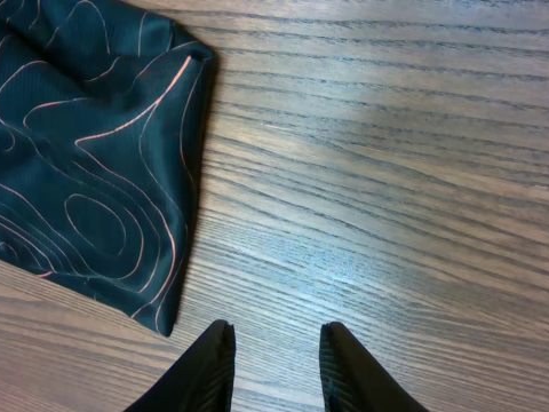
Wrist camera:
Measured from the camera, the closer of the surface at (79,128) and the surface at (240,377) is the surface at (79,128).
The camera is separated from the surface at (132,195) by 0.206 metres.
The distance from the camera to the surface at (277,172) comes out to 0.181 metres.
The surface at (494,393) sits 0.197 metres from the camera.
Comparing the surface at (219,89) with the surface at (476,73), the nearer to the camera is the surface at (476,73).
